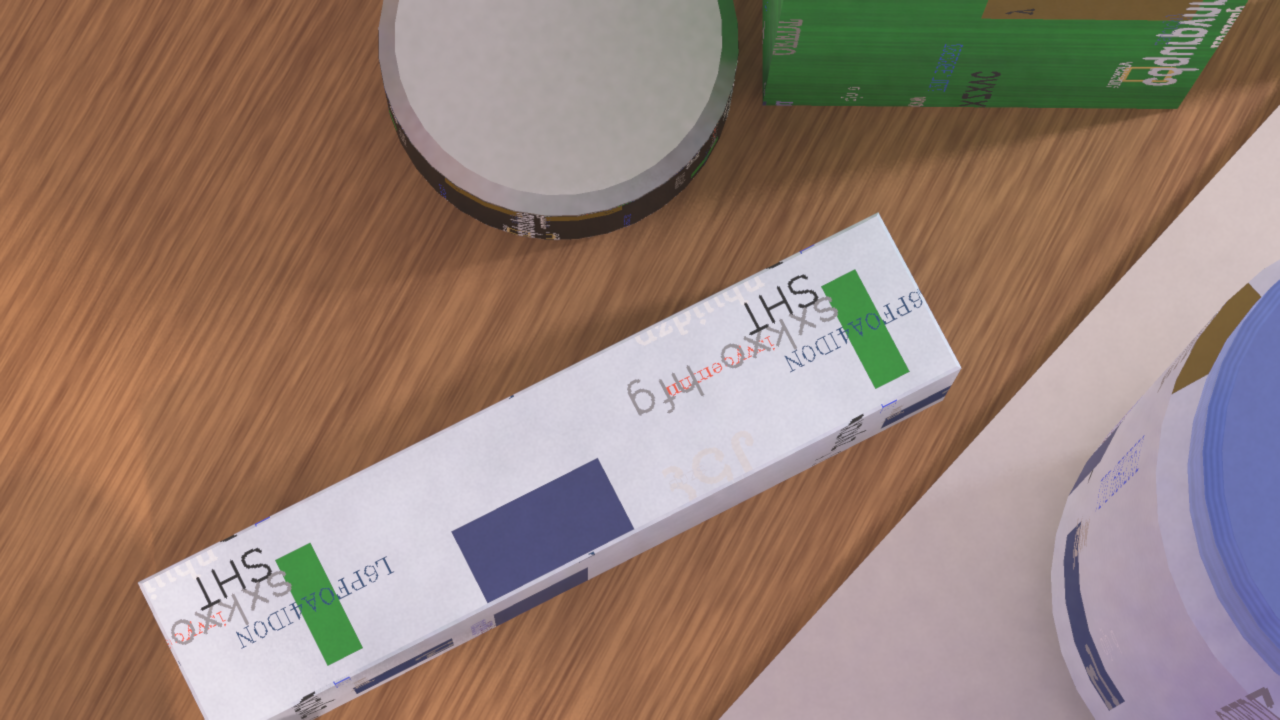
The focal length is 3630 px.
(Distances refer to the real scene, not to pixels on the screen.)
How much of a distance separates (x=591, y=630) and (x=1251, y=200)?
325 mm

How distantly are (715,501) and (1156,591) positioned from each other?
381 millimetres

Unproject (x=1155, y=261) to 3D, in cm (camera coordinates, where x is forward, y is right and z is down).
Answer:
(56.7, 8.0, -1.5)

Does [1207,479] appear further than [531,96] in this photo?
No

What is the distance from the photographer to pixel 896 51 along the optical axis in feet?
2.742

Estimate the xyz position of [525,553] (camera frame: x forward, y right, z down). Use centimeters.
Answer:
(82.0, -2.6, 4.4)

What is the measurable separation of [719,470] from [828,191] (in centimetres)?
9.2

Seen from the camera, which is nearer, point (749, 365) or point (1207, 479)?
point (1207, 479)

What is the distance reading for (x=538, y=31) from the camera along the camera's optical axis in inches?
33.55

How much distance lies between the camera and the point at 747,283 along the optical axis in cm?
83.2

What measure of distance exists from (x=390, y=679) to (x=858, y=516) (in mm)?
118

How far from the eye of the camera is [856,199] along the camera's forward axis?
0.882 m

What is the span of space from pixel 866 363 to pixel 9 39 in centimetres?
22.7

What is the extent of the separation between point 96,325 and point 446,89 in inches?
4.11

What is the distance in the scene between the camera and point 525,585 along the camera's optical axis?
2.686 feet

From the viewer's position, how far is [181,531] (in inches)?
34.05

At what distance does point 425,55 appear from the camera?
851mm

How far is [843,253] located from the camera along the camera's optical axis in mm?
834

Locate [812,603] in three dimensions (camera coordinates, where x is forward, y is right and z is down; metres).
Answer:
(0.864, 0.041, 0.058)

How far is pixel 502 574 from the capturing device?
2.686ft
